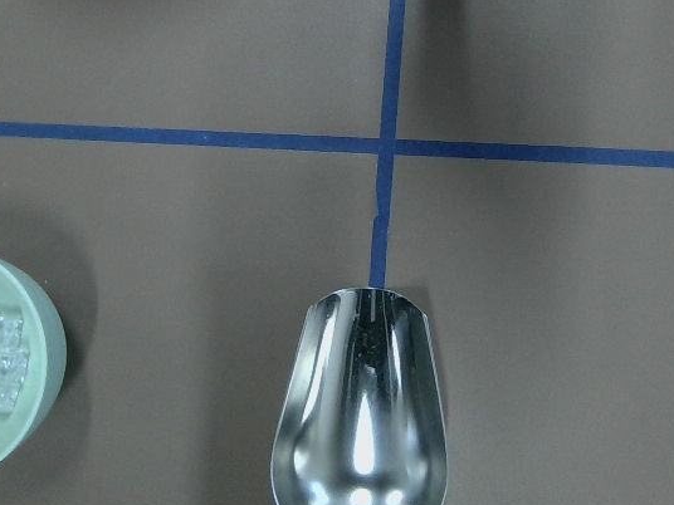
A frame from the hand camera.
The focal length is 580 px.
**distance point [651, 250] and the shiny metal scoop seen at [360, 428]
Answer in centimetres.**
Straight line: 20.1 cm.

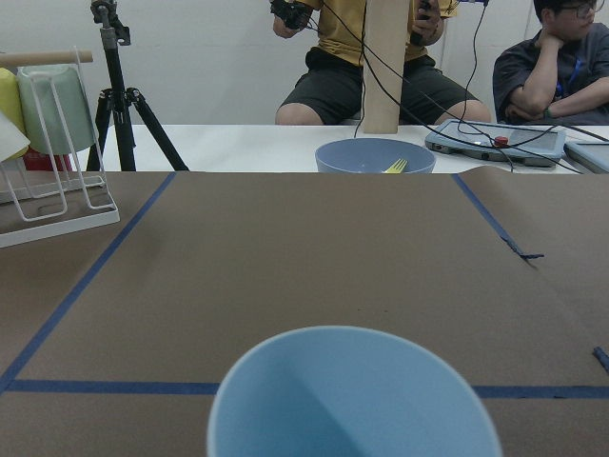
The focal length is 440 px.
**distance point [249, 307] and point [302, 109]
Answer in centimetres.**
Straight line: 103.5 cm.

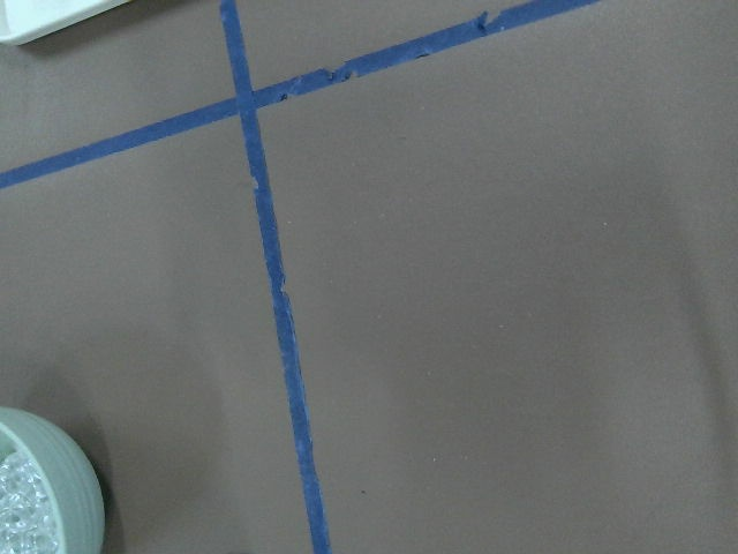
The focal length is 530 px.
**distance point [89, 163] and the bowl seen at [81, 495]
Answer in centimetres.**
Straight line: 18.7 cm.

